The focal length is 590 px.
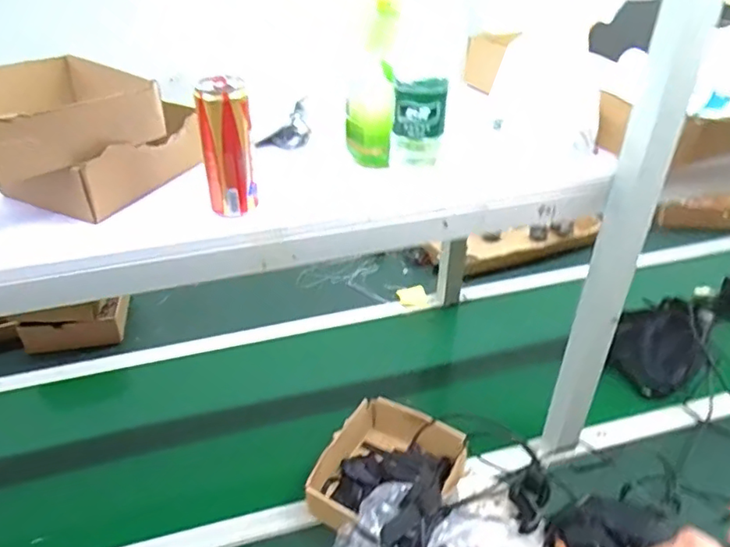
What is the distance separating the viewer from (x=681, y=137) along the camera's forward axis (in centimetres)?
71.2

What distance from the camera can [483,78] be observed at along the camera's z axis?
3.504ft

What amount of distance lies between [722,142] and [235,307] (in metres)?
1.02

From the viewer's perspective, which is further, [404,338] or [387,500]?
[404,338]

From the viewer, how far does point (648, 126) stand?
0.69 metres

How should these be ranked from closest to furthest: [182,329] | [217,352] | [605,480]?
1. [605,480]
2. [217,352]
3. [182,329]

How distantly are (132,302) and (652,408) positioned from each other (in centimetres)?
109.5

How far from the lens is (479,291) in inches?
55.86

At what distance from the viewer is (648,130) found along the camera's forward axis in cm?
69.7

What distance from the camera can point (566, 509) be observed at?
856 millimetres

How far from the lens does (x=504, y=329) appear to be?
1.40 metres

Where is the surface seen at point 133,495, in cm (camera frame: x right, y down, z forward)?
(-44.2, 42.5, 109.2)

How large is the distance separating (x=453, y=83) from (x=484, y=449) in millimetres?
654

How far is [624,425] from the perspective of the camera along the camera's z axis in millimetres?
1065

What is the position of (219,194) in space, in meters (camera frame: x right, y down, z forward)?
(-0.161, -0.087, 0.637)

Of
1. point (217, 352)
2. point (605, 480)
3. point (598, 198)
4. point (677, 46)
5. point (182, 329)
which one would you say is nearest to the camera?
point (677, 46)

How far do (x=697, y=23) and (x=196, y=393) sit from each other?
106.2 cm

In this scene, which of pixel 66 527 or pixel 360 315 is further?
pixel 360 315

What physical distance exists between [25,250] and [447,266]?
913 millimetres

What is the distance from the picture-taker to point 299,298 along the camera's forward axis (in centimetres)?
142.6

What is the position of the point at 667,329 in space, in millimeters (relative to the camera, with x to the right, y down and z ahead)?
(576, 107, 1165)

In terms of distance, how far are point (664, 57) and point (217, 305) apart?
1038 mm
